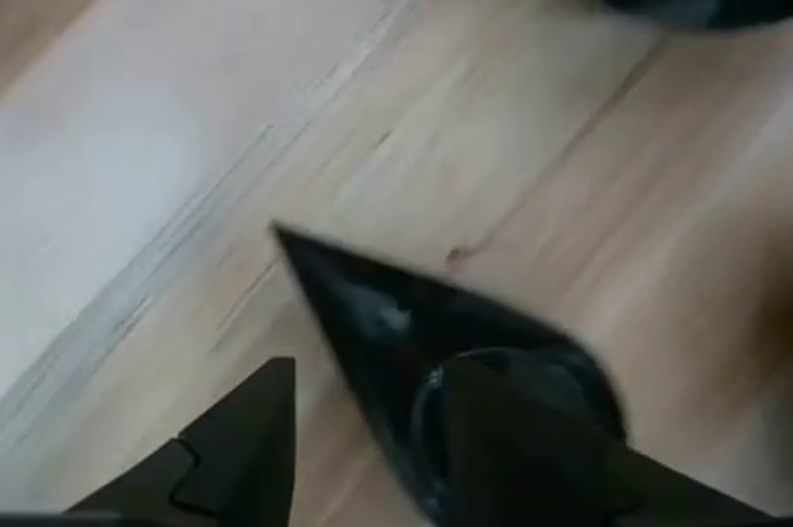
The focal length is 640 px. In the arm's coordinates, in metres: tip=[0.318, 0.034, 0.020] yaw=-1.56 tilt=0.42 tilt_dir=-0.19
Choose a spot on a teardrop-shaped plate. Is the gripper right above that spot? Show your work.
Teardrop-shaped plate: at (404, 323)
Spot straight below the gripper: (364, 384)
Offset right in the picture ≈ 0.007 m
Offset up in the picture ≈ 0.011 m
Picture right, in the arm's axes = (cos(yaw), sin(yaw)) = (cos(-1.56), sin(-1.56)) = (0.011, -1.000)
Picture up, in the arm's axes = (-sin(yaw), cos(yaw)) = (1.000, 0.011)
Move = offset right × picture right + offset up × picture up = 0.007 × (0.011, -1.000) + 0.011 × (1.000, 0.011) = (0.011, -0.007) m
Target = tip + move = (0.318, 0.034) + (0.011, -0.007) = (0.329, 0.027) m
Length of the move = √(0.011² + (-0.007)²) = 0.013 m
Lined up (within 0.02 m)? 0.013 < 0.02, so yes
